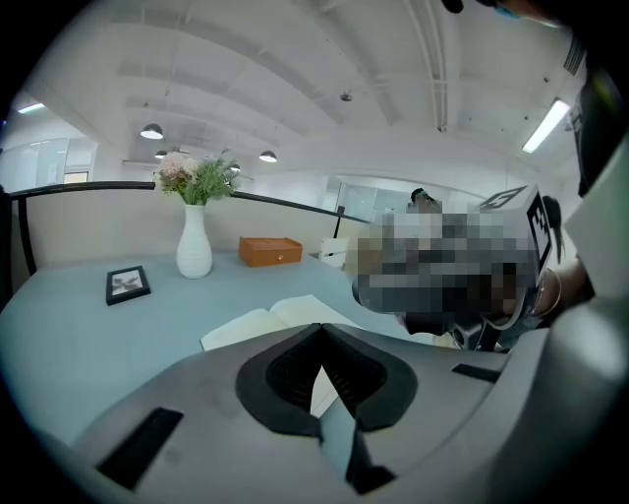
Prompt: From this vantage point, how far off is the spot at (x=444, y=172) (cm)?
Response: Somewhere near 240.4 centimetres.

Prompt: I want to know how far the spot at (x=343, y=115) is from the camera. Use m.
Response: I'd estimate 3.069 metres.

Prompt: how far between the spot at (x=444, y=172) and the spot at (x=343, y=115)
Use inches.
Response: Roughly 112.7 inches.

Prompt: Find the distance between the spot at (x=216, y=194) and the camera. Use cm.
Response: The camera is 33.9 centimetres from the spot at (x=216, y=194).

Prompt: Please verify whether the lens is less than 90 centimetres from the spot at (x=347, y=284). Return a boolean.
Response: true

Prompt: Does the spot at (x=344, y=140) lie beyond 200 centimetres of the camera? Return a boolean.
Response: true

